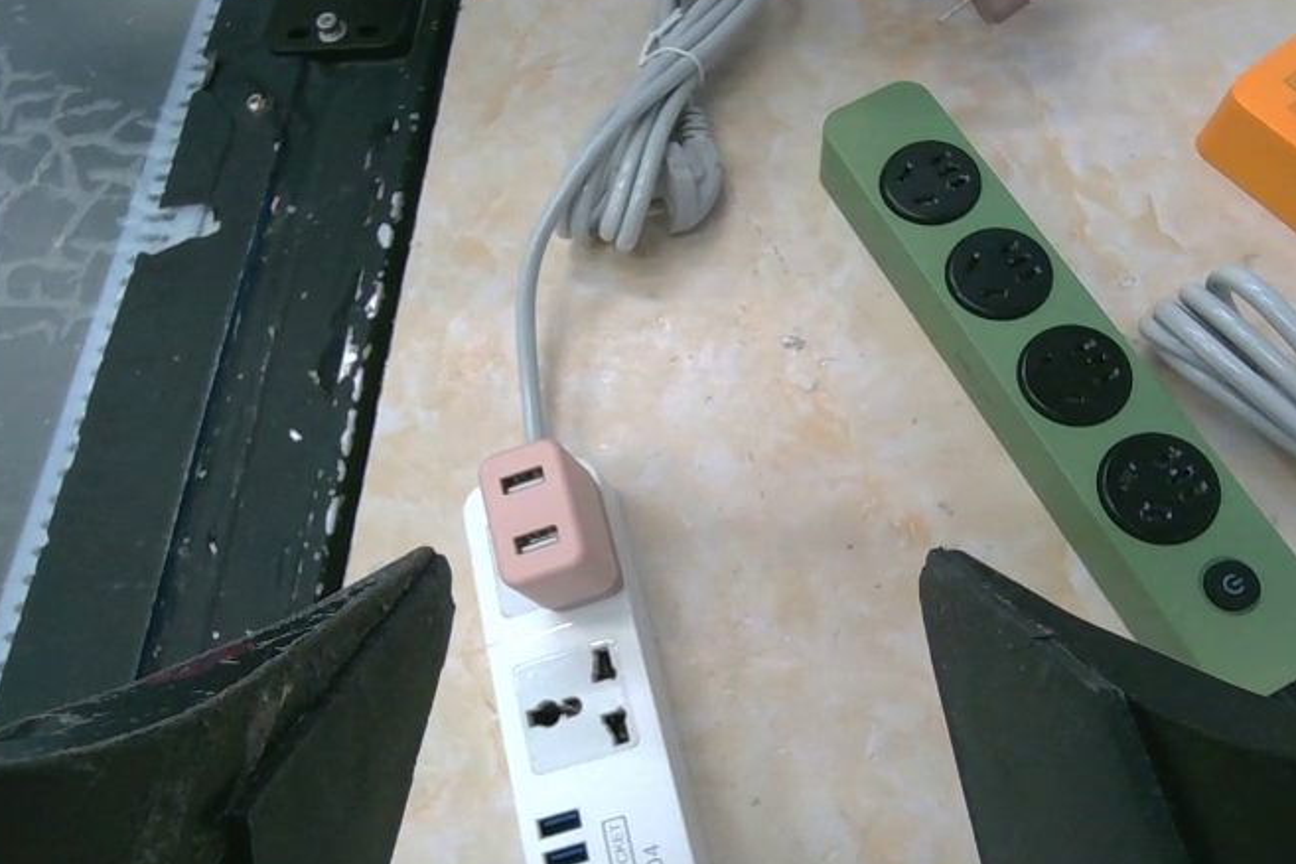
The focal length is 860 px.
Does the green power strip near <1216, 596> fit in 4 cm of space side to side? (Y/N)
N

How long would the green power strip near <1216, 596> be if I held it up to a ruler? Tell me briefly.
Best guess, 24.4 cm.

Give an estimate of the distance between the green power strip near <1216, 596> and the white power strip near <606, 823>. Tell me briefly.
Around 19.2 cm, point to point.

